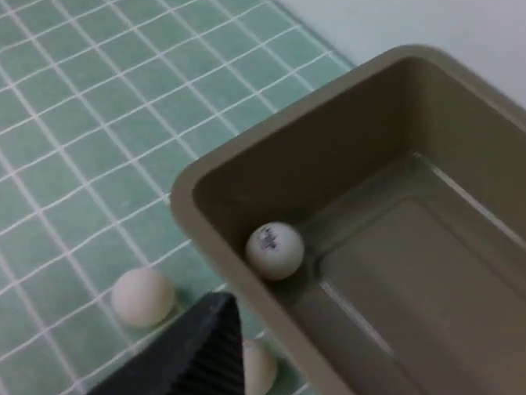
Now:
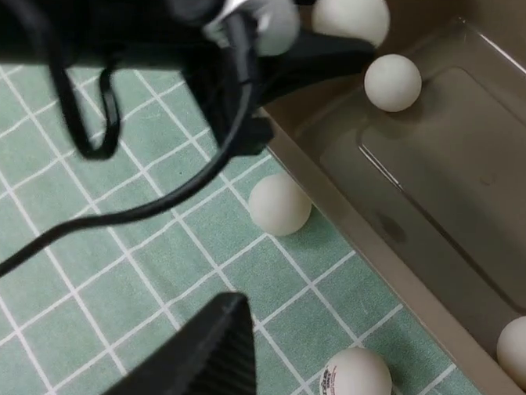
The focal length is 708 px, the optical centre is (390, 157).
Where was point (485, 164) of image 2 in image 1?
[439, 296]
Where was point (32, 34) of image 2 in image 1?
moved
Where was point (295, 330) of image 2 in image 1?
out of view
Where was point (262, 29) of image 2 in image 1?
moved
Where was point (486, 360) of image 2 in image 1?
out of view
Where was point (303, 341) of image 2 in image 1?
out of view
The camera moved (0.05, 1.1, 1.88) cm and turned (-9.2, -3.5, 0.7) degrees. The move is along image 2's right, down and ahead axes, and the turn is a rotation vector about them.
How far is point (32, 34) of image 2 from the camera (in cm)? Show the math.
Same point in image 1: it moved, so can't triangulate
Estimated depth ≈ 22.8 cm
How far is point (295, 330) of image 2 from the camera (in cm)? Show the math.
Same point in image 1: out of view, so can't triangulate
Estimated depth ≈ 43.7 cm
